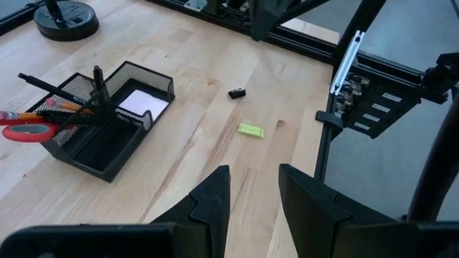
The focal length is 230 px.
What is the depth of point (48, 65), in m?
0.48
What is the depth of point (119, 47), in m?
0.54
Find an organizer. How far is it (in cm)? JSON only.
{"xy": [96, 146], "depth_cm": 37.9}
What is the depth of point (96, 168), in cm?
36.1
